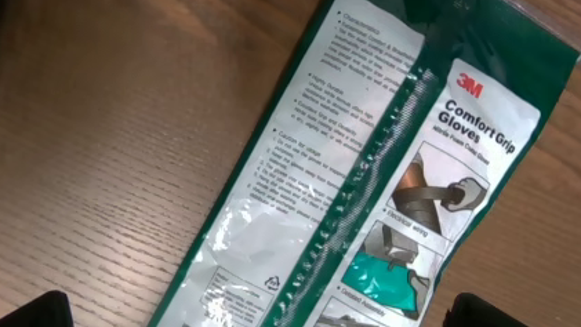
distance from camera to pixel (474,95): 24 cm
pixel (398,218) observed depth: 24 cm
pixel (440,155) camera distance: 24 cm
